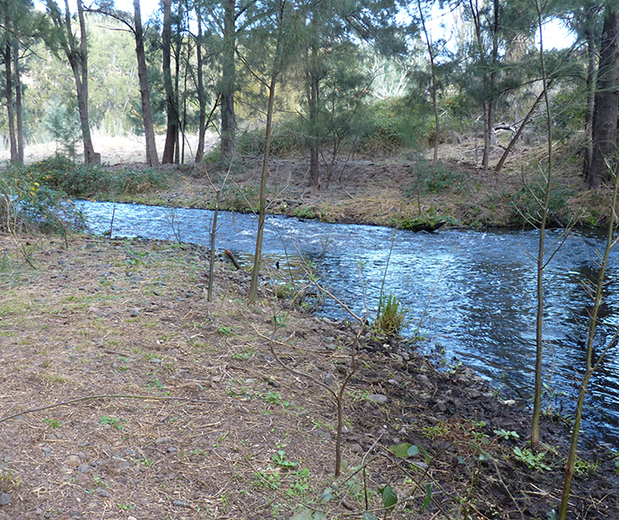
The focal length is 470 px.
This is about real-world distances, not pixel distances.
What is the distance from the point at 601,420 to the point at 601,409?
16 centimetres

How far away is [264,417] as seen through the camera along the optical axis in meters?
2.65

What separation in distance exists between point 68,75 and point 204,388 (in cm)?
4585

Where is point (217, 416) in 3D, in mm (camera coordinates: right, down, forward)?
(-508, 865, 2582)

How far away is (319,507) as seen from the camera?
76.7 inches

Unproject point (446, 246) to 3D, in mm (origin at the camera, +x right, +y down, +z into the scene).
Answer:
(2600, -264, 8883)

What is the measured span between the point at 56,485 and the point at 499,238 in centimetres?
914

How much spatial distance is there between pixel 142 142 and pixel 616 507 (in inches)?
1247

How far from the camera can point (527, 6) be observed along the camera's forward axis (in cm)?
955

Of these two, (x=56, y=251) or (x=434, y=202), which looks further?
(x=434, y=202)

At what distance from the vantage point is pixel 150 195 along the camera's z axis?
14742mm

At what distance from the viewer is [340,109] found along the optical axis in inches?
522

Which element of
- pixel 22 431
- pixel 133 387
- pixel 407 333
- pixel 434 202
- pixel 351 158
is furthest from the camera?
pixel 351 158

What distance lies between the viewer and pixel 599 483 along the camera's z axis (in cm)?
248

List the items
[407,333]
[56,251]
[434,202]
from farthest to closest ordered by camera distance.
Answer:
[434,202], [56,251], [407,333]

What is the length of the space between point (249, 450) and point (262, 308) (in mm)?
2275

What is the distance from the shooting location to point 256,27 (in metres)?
4.05

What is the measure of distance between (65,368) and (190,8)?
50.9ft

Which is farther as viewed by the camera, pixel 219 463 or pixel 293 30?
pixel 293 30

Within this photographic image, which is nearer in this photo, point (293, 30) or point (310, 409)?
point (310, 409)

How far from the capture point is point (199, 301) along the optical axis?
4.38 m

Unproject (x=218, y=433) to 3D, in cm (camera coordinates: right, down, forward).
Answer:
(-47, 90, 243)

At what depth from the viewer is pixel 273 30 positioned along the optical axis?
3.97 m
